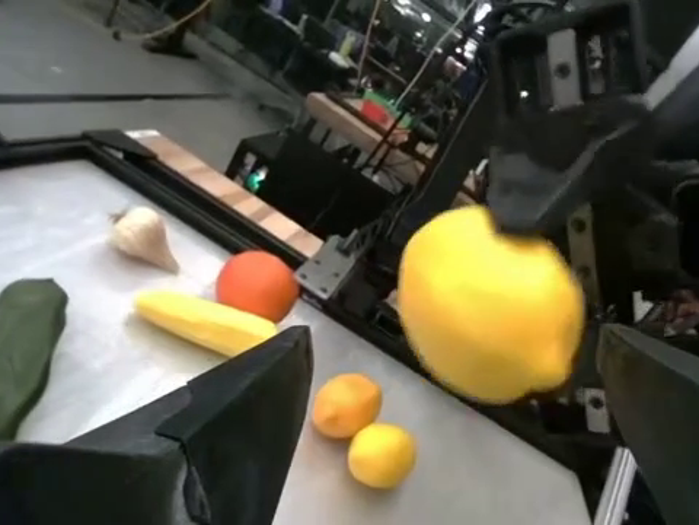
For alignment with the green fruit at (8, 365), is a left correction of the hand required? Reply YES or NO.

YES.

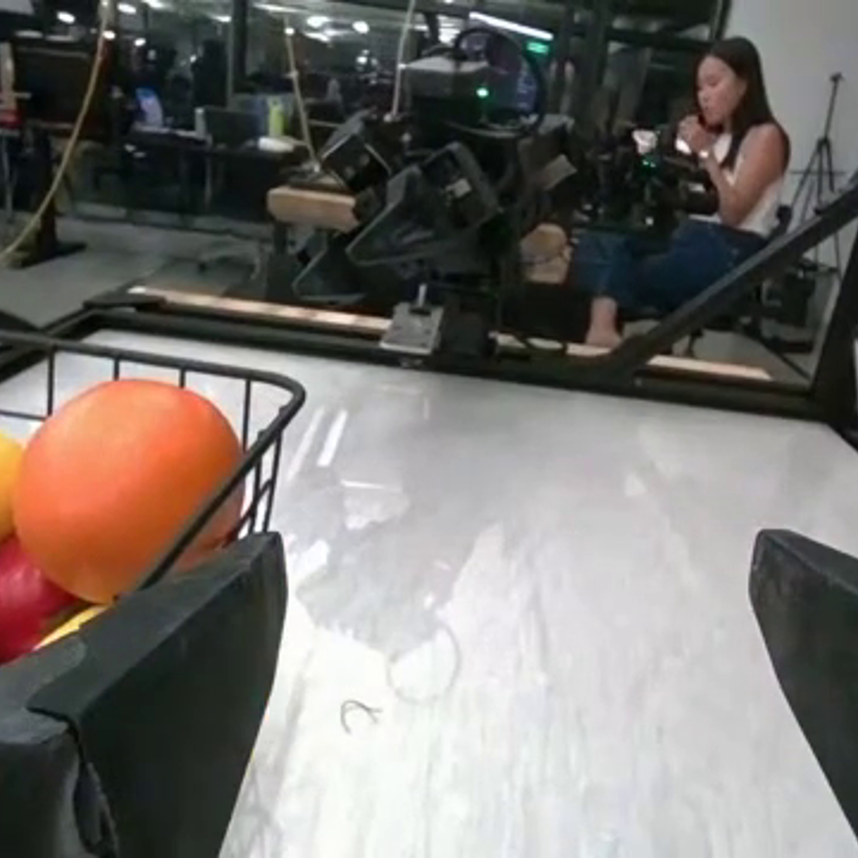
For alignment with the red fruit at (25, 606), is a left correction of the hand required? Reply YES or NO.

YES.

